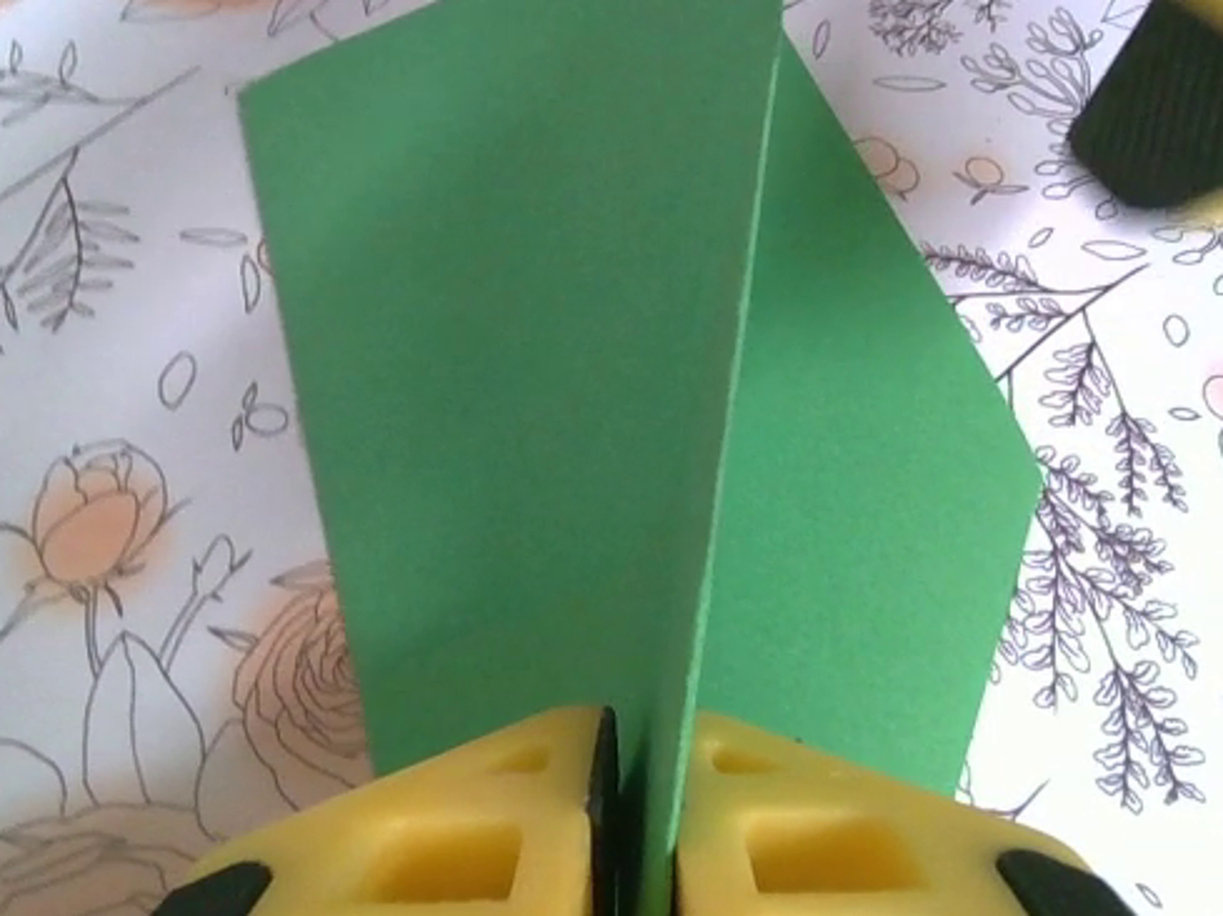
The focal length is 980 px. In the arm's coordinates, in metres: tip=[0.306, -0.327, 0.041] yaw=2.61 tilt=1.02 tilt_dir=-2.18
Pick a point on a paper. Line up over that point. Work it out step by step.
Paper: pixel (531, 371)
Where the gripper would land: (607, 798)
Gap right in the picture ≈ -0.011 m
Gap up in the picture ≈ 0.055 m
Picture right, in the arm's axes = (cos(yaw), sin(yaw)) = (cos(2.61), sin(2.61)) = (-0.862, 0.507)
Picture up, in the arm's axes = (-sin(yaw), cos(yaw)) = (-0.507, -0.862)
Move = gap right · picture right + gap up · picture up = -0.011 · (-0.862, 0.507) + 0.055 · (-0.507, -0.862) = (-0.018, -0.053) m
Goal = tip + move = (0.306, -0.327) + (-0.018, -0.053) = (0.288, -0.380) m
Distance to move = √((-0.018)² + (-0.053)²) = 0.056 m
Lined up already (within 0.02 m)? 0.056 ≥ 0.02, so no
